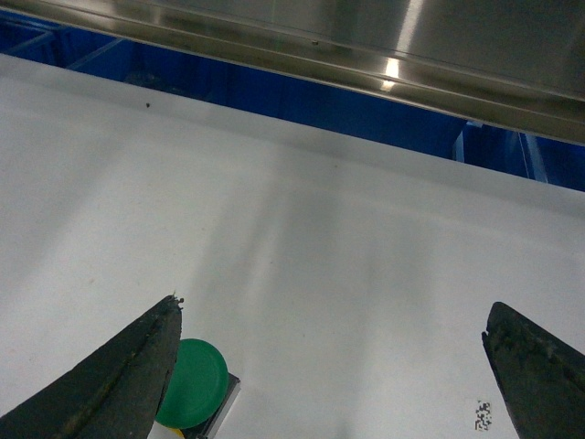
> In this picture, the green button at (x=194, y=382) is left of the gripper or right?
left
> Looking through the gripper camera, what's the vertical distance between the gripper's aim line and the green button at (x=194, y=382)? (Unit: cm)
7.1 down
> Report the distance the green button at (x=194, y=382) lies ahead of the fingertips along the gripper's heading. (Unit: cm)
2.8
